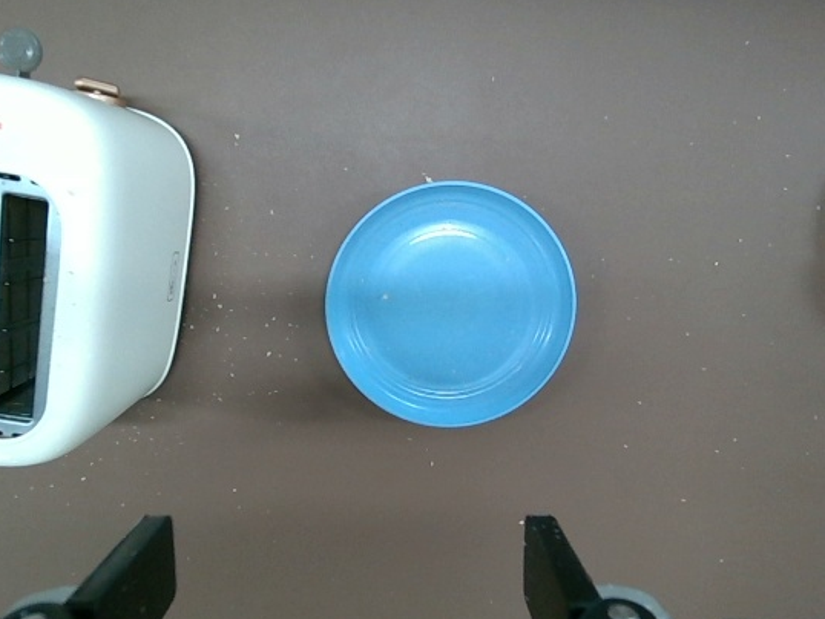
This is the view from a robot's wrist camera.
How wide does the blue plate measure (cm)? Format: JSON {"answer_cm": 19.7}
the depth at the toaster at [74, 181] (cm)? Format: JSON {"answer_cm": 31.3}
